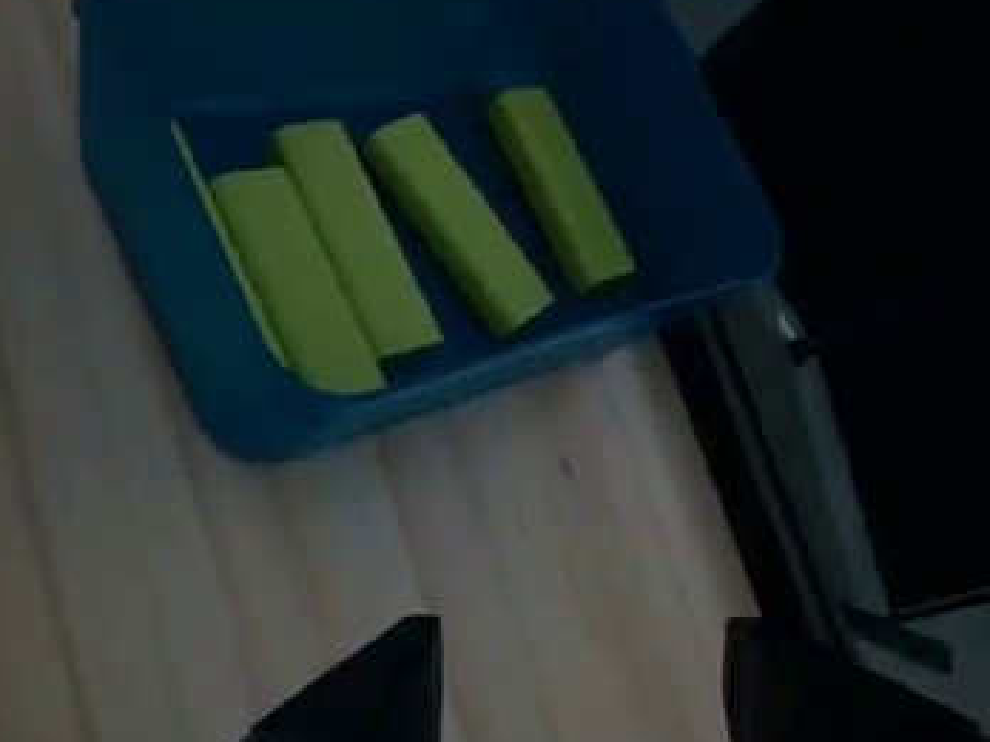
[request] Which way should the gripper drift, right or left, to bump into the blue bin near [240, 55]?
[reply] Left.
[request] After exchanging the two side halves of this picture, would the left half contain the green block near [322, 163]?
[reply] No.
